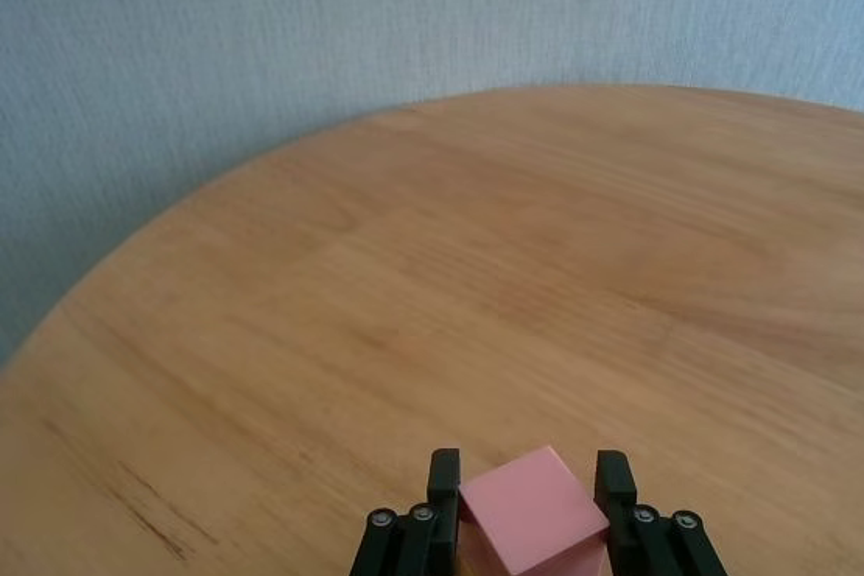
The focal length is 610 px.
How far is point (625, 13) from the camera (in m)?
0.493
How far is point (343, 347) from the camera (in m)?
0.251
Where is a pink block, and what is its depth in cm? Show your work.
Position in the image: (534, 530)
Edge pixels: (465, 516), (604, 518)
Span in pixels = sqrt((604 - 465)**2 + (518 - 516)**2) = 139 px
True span ~ 3.6 cm
Depth = focal length * true span / span in pixels = 610 * 3.6 / 139 = 15.8 cm
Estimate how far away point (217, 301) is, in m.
0.274
